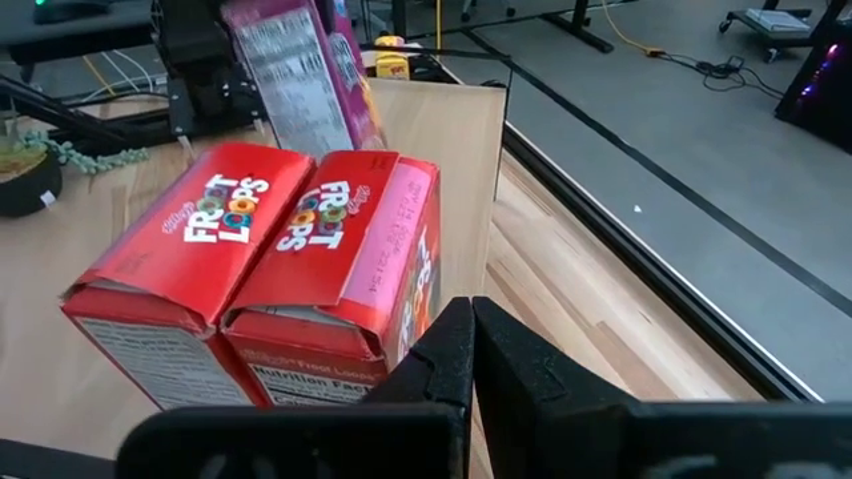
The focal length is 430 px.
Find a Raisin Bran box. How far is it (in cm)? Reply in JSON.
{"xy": [297, 45], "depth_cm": 19.8}
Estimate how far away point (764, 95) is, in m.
2.575
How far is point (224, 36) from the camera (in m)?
0.565
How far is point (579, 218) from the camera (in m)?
0.519
